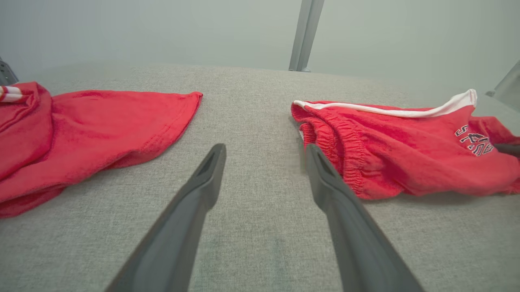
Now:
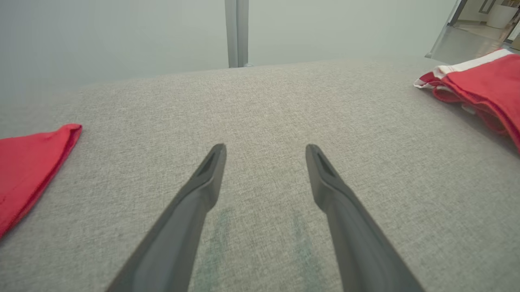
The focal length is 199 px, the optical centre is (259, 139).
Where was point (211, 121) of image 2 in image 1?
[287, 109]
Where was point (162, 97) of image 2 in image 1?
[251, 86]
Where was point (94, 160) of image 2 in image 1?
[212, 118]
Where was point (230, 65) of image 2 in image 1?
[290, 68]
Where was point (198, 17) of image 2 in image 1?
[273, 22]
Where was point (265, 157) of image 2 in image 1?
hidden
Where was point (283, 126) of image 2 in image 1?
hidden
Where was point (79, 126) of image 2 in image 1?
[202, 94]
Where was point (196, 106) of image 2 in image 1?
[275, 97]
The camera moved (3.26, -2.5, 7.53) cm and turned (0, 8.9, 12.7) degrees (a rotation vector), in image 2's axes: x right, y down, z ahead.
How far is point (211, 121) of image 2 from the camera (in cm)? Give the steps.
In image 1: (287, 109)
Lens distortion: small
With the camera's turn undone = (287, 109) rotated by (0, -8.9, -12.7) degrees = (249, 107)
Disparity in x = 249 - 211 = 38 px
Pixels from centre = 249 - 259 = -10 px
Depth = (focal length * move right - pixels from centre * move ahead) / disparity = (199 * 3.26 - (-10) * 7.53) / 38 = (648.74 - (-75.3)) / 38 = 724.04 / 38 = 19.1 cm
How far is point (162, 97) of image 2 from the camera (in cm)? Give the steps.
In image 1: (251, 86)
Lens distortion: small
With the camera's turn undone = (251, 86) rotated by (0, -8.9, -12.7) degrees = (208, 91)
Disparity in x = 208 - 162 = 46 px
Pixels from centre = 208 - 259 = -51 px
Depth = (focal length * move right - pixels from centre * move ahead) / disparity = (199 * 3.26 - (-51) * 7.53) / 46 = (648.74 - (-384.03)) / 46 = 1032.77 / 46 = 22.5 cm
